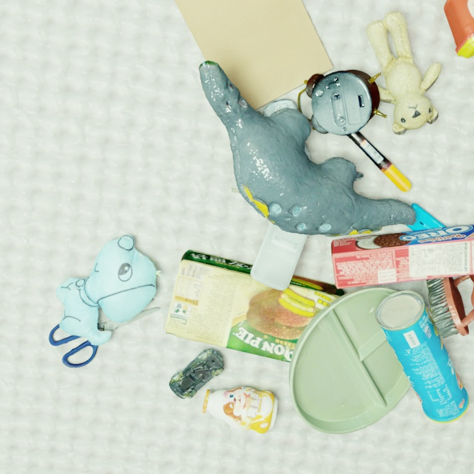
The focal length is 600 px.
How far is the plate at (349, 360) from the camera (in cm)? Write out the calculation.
Edges: (349, 293), (349, 431)
Physical span across the view ≈ 19.8 cm
Span in pixels = 431 − 293 = 138 px
Depth = focal length × physical span / span in pixels = 600 × 19.8 / 138 = 86.1 cm
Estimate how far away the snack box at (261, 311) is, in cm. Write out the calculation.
Edges: (183, 255), (342, 294)
Physical span across the view ≈ 23.5 cm
Span in pixels = √((342 − 183)² + (294 − 255)²) = 164 px
Depth = focal length × physical span / span in pixels = 600 × 23.5 / 164 = 86.0 cm
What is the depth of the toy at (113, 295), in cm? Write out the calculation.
Edges: (62, 331), (146, 255)
Physical span across the view ≈ 16.1 cm
Span in pixels = √((146 − 62)² + (331 − 255)²) = 113 px
Depth = focal length × physical span / span in pixels = 600 × 16.1 / 113 = 85.5 cm
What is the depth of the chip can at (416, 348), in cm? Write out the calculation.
Edges: (392, 293), (456, 419)
Physical span across the view ≈ 19.9 cm
Span in pixels = √((456 − 392)² + (419 − 293)²) = 141 px
Depth = focal length × physical span / span in pixels = 600 × 19.9 / 141 = 84.7 cm
